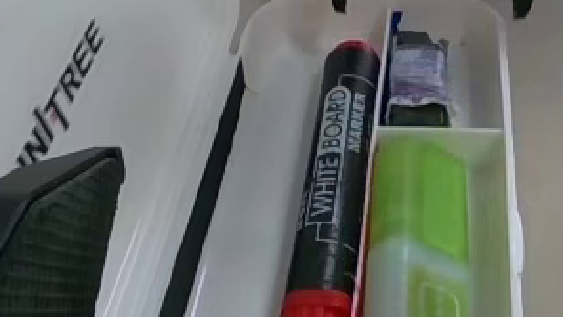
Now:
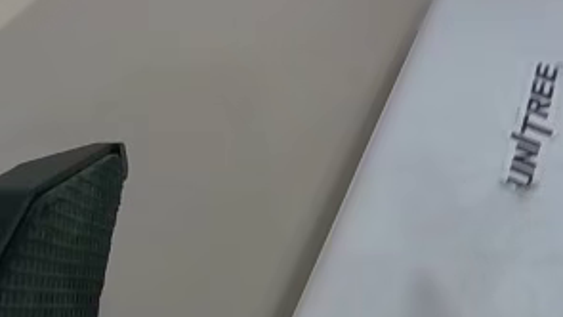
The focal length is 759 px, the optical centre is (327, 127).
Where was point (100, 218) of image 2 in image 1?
on the gripper
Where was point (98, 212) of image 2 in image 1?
on the gripper
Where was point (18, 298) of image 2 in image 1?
on the gripper
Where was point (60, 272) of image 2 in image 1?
on the gripper
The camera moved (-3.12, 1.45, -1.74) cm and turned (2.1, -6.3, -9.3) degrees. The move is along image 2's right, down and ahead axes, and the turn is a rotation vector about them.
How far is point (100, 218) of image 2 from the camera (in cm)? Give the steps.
In image 1: it moves with the camera, so can't triangulate
Depth: about 9.2 cm
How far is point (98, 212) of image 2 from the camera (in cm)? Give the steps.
In image 1: it moves with the camera, so can't triangulate
Depth: about 9.1 cm
